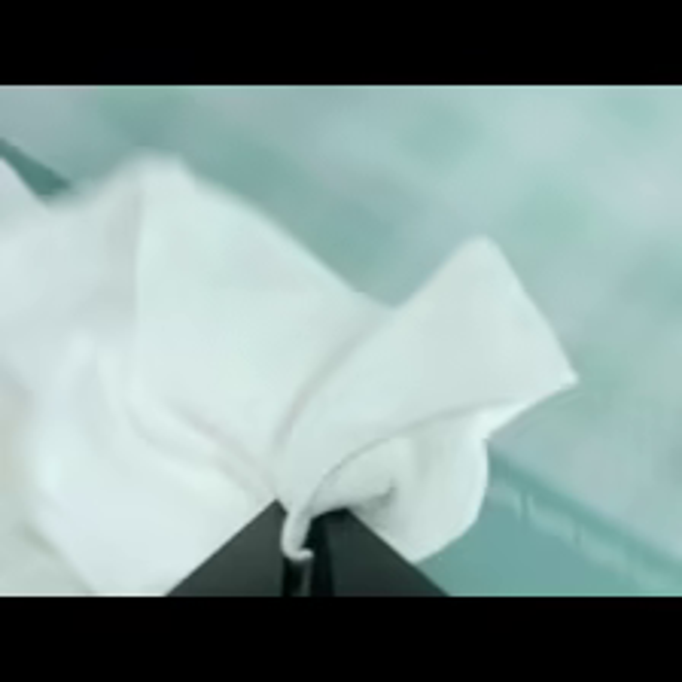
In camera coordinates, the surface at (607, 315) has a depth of thirty-seven centimetres.
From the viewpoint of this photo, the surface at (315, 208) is thirty-seven centimetres away.
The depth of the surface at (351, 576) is fourteen centimetres.
